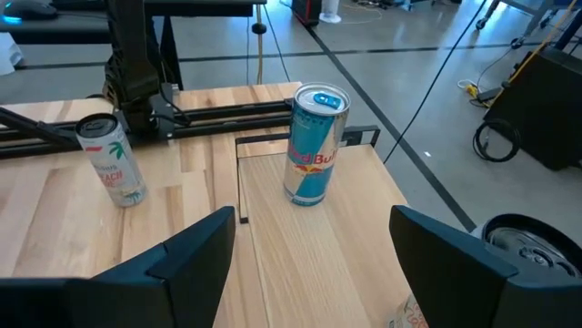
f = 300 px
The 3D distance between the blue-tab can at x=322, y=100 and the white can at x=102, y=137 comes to thirty-one centimetres.
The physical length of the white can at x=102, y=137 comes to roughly sixteen centimetres.
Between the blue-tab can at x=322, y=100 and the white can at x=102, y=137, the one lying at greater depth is the white can.
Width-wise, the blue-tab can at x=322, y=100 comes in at five centimetres.
